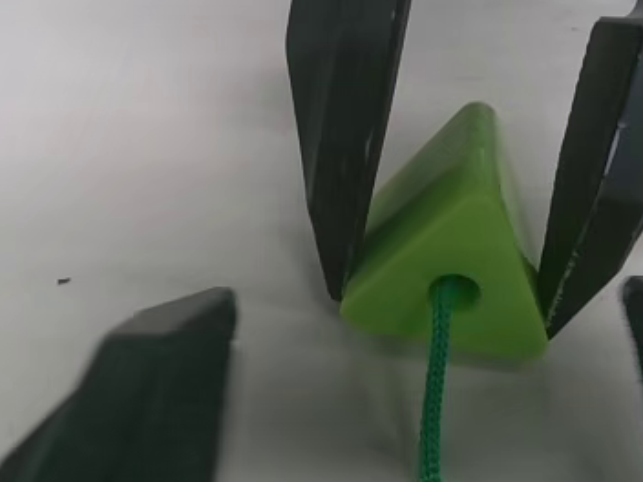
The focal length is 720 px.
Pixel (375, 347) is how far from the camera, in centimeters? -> 11.3cm from the camera.
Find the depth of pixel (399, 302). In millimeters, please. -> About 107mm.
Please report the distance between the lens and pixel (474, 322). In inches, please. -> About 4.2in from the camera.
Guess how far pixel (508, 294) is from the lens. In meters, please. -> Estimated at 0.102m.
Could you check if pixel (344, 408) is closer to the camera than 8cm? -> no
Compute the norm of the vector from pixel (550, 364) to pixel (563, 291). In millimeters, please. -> I'd say 13mm.
